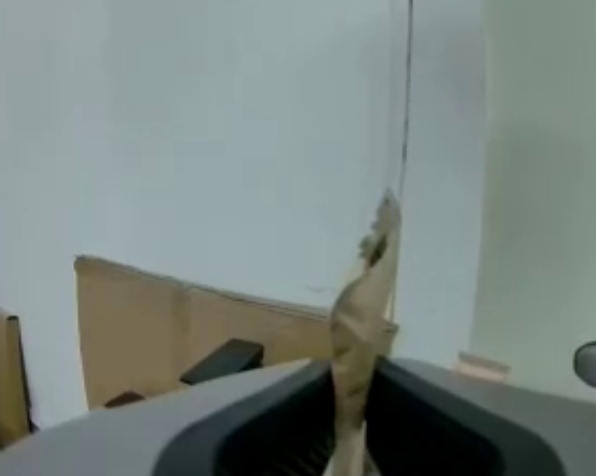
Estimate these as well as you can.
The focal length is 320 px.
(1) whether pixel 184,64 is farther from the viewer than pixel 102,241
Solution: No
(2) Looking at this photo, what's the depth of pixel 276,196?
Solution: Pixel 276,196 is at a depth of 44.0 centimetres.
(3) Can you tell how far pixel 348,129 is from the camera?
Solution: From where the picture was taken, pixel 348,129 is about 39.5 centimetres away.
